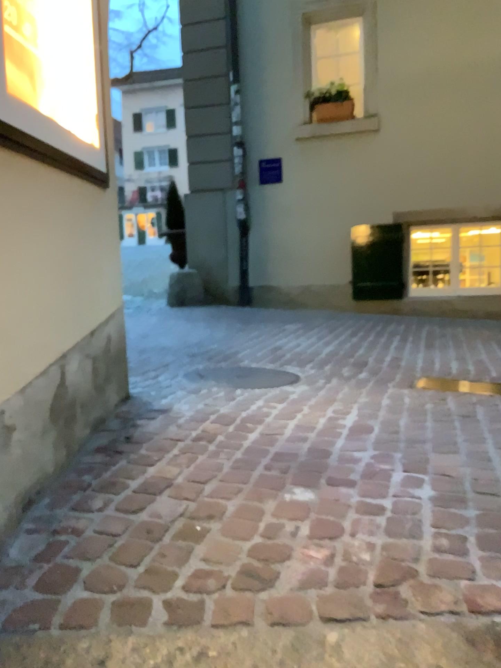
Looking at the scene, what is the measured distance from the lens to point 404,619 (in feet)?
3.76

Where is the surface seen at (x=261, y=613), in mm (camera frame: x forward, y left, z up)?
(1179, -22, -584)

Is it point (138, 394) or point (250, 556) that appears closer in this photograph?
point (250, 556)

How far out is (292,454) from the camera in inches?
79.8

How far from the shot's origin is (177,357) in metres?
3.77

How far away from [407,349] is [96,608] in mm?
3411

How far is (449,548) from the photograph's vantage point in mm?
1379

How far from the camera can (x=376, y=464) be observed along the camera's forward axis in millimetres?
1905

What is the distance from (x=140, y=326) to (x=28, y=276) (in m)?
3.22

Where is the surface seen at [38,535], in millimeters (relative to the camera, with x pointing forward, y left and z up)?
(1483, 557, -531)

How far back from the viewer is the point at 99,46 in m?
2.34

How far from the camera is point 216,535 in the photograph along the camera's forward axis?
4.85 ft

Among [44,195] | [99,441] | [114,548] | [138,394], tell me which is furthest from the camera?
[138,394]

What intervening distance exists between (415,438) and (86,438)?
1.26m

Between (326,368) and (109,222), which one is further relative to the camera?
(326,368)

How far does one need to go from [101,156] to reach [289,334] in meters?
2.84

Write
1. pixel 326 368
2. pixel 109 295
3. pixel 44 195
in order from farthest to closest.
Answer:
1. pixel 326 368
2. pixel 109 295
3. pixel 44 195

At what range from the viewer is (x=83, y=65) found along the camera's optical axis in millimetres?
2233

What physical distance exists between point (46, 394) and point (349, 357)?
2.55m

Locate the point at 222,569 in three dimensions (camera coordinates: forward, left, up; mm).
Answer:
(1329, 67, -555)

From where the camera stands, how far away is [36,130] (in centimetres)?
162

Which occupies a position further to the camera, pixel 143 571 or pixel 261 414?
pixel 261 414

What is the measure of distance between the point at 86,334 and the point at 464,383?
6.86 ft
